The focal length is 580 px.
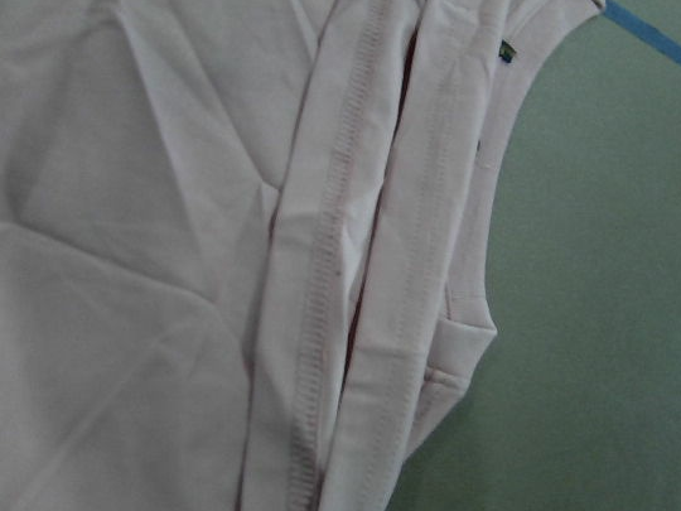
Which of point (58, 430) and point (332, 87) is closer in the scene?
point (58, 430)

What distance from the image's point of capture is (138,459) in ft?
0.510

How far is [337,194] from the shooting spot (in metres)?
0.188

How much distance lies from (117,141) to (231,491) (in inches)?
4.12

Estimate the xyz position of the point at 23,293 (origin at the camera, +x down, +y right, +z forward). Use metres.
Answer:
(0.010, -0.083, 0.157)

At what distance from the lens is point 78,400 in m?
0.155

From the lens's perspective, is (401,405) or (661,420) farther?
(661,420)

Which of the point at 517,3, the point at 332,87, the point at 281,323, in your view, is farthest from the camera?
the point at 517,3

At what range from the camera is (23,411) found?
0.494 feet

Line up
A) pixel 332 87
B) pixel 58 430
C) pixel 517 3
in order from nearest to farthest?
pixel 58 430, pixel 332 87, pixel 517 3

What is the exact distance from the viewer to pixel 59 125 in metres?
0.170

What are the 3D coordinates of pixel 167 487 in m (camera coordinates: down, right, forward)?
(0.062, -0.046, 0.156)

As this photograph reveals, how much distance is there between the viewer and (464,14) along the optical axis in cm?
22.1

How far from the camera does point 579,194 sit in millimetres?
223

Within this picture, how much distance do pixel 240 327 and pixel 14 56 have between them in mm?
100

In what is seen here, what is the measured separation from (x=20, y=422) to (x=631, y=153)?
23.4cm

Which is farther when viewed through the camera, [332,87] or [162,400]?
[332,87]

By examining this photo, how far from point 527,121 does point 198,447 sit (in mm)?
164

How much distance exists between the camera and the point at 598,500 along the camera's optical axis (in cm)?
19.5

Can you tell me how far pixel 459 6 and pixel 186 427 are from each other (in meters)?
0.177

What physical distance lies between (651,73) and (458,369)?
0.539ft

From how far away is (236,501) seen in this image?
0.525ft

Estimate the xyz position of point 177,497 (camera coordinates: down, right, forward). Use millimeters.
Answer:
(65, -43, 156)
